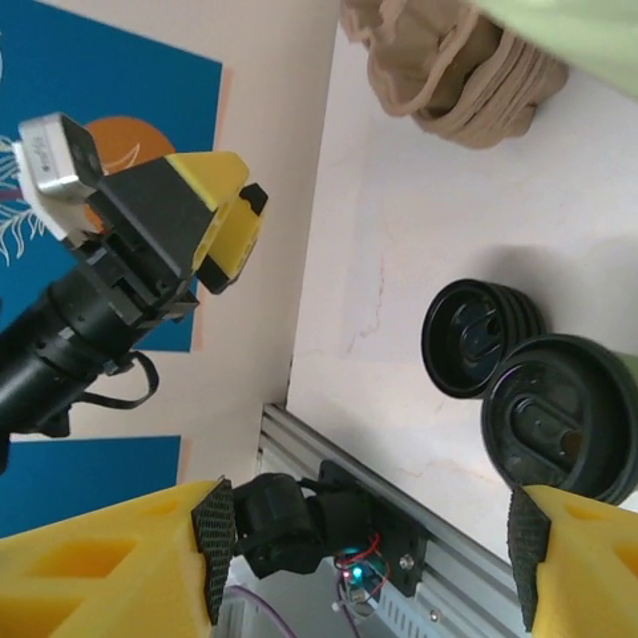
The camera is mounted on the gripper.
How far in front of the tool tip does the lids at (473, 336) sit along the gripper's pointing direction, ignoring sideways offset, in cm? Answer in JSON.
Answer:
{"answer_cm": 28.4}
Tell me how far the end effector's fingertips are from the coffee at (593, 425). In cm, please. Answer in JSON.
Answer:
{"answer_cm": 16.0}
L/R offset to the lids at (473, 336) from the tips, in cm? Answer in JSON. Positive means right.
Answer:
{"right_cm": 8.0}
